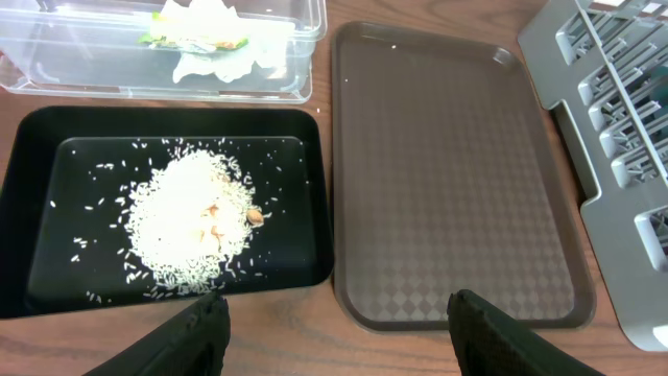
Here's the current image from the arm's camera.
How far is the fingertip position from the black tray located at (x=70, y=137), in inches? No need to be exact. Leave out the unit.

15

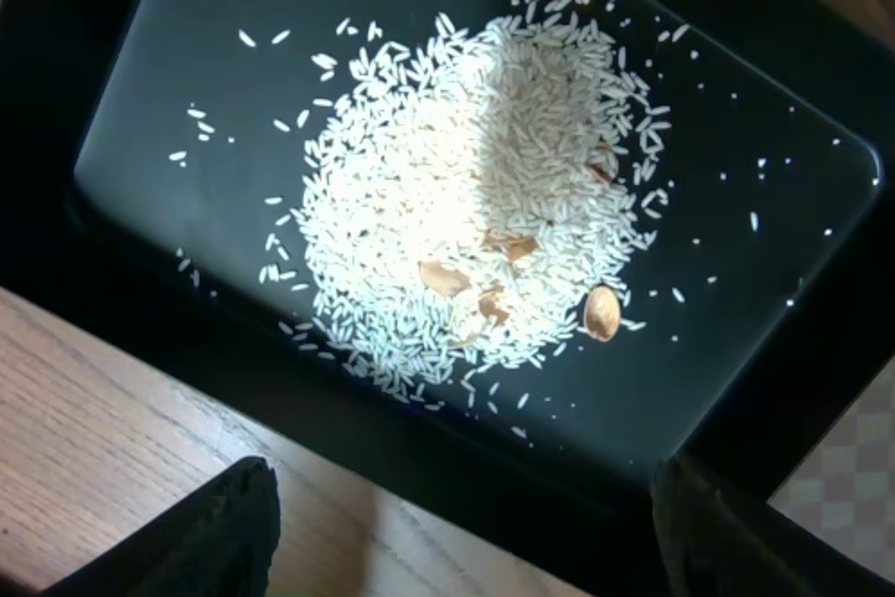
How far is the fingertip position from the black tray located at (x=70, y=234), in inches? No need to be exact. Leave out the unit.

7

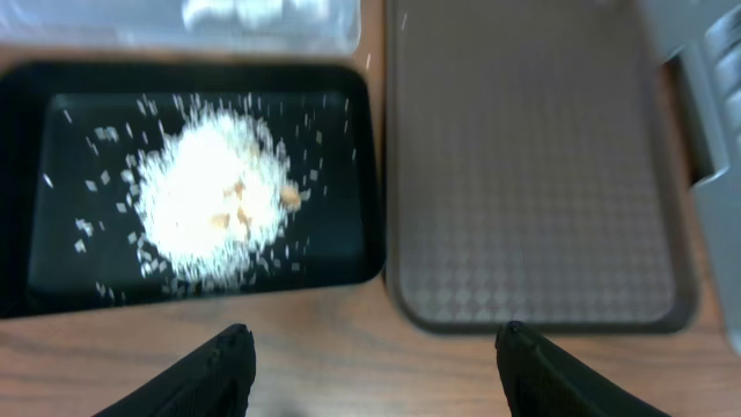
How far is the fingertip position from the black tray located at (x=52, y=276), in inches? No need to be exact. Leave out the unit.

12

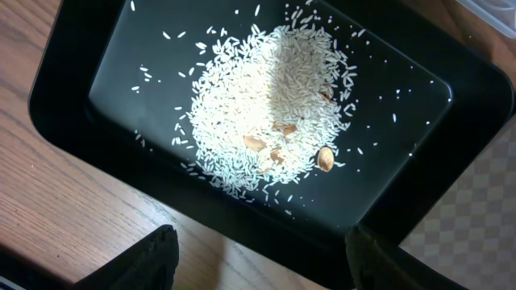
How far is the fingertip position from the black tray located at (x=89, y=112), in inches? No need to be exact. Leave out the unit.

7

